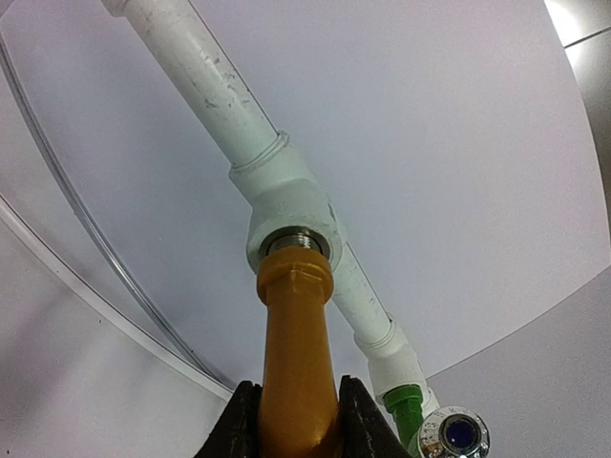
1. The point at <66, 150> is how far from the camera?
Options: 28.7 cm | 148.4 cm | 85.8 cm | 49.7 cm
49.7 cm
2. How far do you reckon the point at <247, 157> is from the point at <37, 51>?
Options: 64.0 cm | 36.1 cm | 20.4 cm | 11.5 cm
64.0 cm
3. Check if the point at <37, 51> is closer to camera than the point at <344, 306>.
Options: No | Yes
No
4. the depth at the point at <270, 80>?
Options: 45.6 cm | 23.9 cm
45.6 cm
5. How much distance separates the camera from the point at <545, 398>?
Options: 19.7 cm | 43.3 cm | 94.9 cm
43.3 cm
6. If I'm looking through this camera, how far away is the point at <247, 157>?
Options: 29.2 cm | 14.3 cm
14.3 cm
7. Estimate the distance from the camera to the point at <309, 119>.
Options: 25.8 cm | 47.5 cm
47.5 cm
